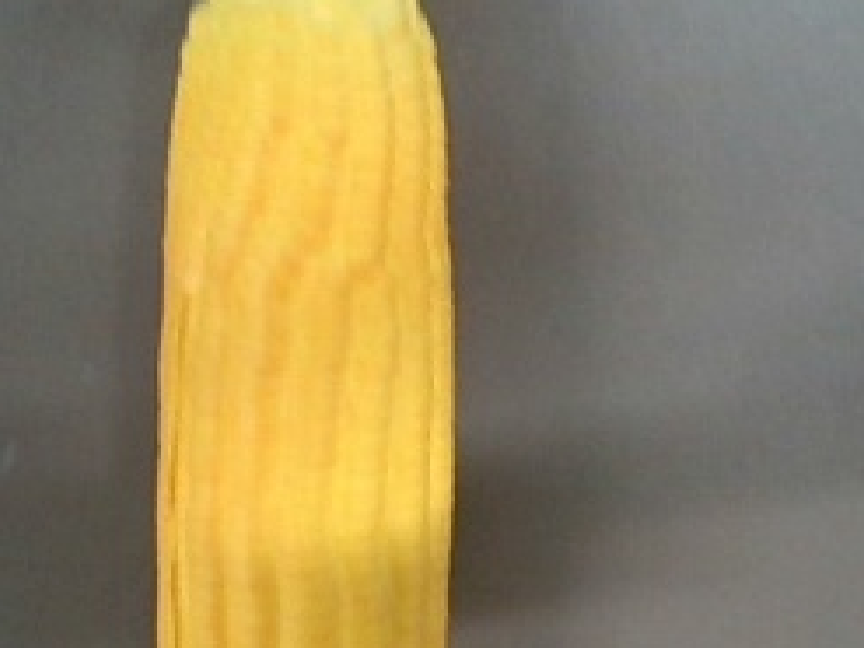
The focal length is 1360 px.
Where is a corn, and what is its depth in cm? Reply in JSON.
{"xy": [306, 215], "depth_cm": 19.2}
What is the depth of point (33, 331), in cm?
24.3
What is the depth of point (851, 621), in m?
0.257
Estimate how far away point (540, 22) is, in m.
0.220
